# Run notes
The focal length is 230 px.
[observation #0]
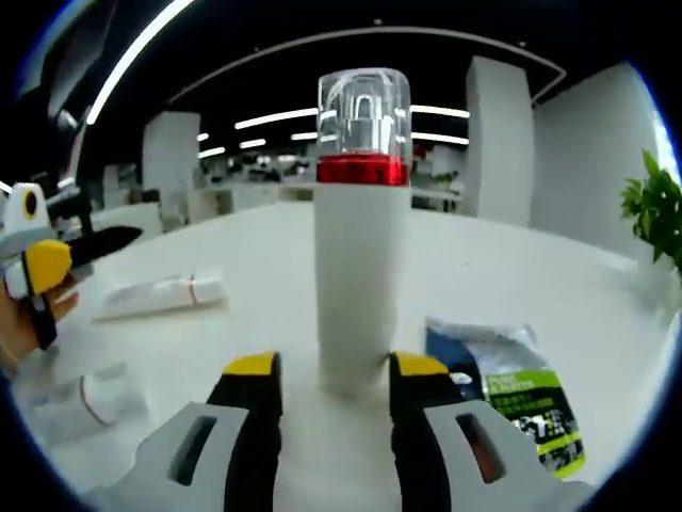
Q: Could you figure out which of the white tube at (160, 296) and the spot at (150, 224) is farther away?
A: The spot at (150, 224) is the farther one.
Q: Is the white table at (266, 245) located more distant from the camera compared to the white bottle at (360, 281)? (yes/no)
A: Yes.
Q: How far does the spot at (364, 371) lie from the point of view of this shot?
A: 10.1 centimeters or so.
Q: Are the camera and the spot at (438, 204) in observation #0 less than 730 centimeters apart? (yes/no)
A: Yes.
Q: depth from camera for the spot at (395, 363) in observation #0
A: I'd estimate 8.9 centimeters.
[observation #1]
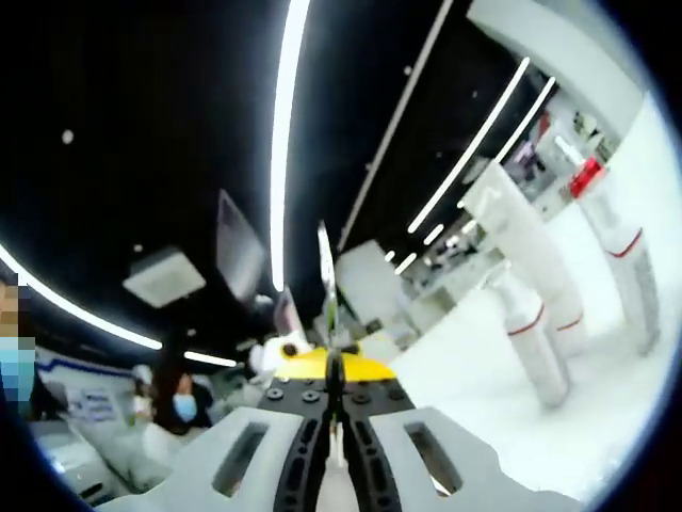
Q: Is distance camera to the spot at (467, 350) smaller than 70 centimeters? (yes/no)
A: Yes.
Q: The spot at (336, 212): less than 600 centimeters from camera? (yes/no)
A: Yes.
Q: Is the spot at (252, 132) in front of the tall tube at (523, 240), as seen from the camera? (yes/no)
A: No.
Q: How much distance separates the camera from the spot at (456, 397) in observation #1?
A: Roughly 21.3 centimeters from the viewpoint.
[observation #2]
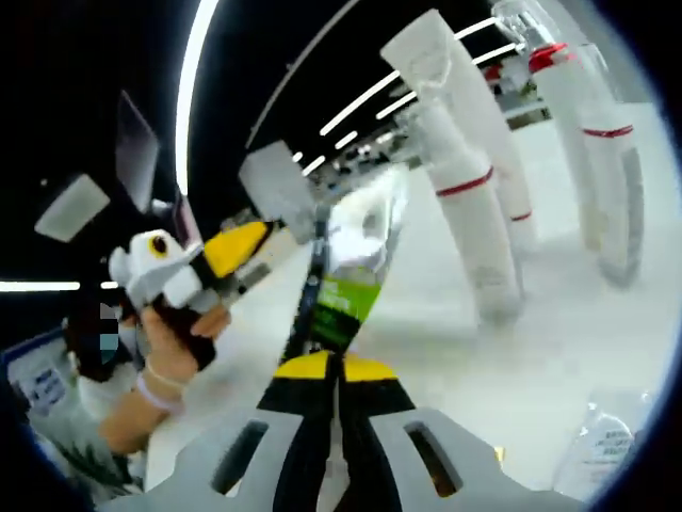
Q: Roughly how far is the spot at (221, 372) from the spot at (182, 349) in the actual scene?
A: They're about 8.4 centimeters apart.
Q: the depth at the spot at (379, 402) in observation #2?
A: Close to 6.8 centimeters.
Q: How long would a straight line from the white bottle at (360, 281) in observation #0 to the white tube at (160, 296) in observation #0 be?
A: About 20.8 centimeters apart.
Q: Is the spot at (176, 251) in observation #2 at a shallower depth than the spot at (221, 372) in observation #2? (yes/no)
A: Yes.
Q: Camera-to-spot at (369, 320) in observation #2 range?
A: 18.7 centimeters, roughly.
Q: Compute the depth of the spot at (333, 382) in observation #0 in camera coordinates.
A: Somewhere near 11.3 centimeters.
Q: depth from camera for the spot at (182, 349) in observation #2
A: Depth: 18.1 centimeters.
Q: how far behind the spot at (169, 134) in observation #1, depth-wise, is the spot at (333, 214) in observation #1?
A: About 244.3 centimeters further away.
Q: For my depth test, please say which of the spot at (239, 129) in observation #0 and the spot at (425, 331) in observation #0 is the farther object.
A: That would be the spot at (239, 129) in observation #0.
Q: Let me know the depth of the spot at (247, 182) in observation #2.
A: It's 429.1 centimeters away.
